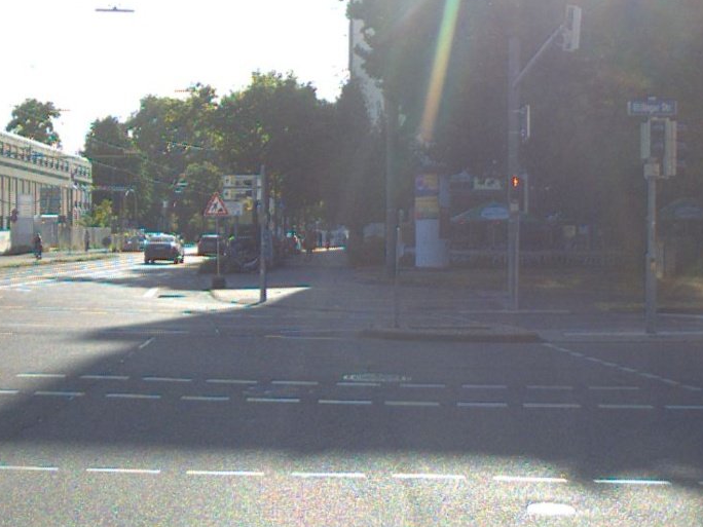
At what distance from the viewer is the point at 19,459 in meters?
11.7

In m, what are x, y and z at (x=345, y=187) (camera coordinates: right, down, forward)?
(-0.25, -3.18, 72.70)

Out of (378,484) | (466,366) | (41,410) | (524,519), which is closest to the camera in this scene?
(524,519)

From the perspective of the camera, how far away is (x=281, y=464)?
38.6 ft

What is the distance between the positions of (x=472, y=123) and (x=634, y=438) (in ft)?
107

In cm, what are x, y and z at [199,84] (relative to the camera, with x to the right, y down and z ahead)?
(-719, -809, 7871)

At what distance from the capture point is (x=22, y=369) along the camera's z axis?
62.4 feet

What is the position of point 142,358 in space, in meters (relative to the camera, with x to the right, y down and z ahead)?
(-2.62, 1.12, 20.83)

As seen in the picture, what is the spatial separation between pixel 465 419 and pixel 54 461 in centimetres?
444

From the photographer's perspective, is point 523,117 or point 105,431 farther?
point 523,117

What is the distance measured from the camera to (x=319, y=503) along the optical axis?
32.8 ft

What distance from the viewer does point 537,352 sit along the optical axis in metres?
22.3

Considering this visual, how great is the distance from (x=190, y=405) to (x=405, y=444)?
333 centimetres

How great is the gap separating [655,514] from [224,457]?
3.45 metres

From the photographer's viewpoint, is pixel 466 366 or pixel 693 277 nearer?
pixel 466 366

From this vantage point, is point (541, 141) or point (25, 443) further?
point (541, 141)

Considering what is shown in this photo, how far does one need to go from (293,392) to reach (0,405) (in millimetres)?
3089

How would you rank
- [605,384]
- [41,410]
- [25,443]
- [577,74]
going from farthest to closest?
[577,74] > [605,384] > [41,410] > [25,443]

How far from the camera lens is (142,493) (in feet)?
34.0

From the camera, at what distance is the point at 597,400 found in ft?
54.9

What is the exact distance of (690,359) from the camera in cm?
2123

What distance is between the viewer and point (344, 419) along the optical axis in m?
14.7

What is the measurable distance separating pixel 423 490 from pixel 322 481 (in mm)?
751
